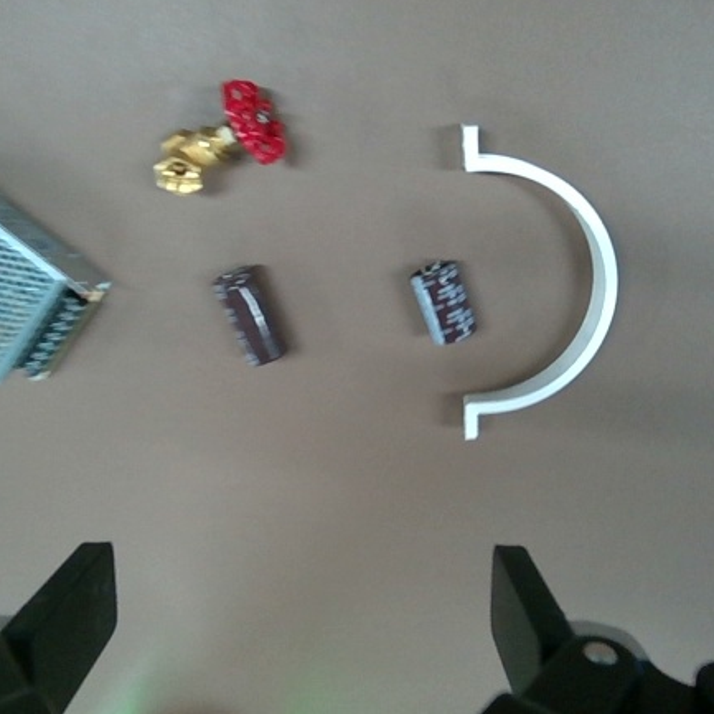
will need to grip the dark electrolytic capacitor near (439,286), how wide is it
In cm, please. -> ~2.9 cm
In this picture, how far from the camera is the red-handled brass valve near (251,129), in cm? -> ~35.4 cm
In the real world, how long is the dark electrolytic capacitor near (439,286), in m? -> ~0.050 m
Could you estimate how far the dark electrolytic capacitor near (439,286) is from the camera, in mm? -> ~392 mm
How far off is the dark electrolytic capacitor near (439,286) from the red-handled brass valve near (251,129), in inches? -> ~5.6 in
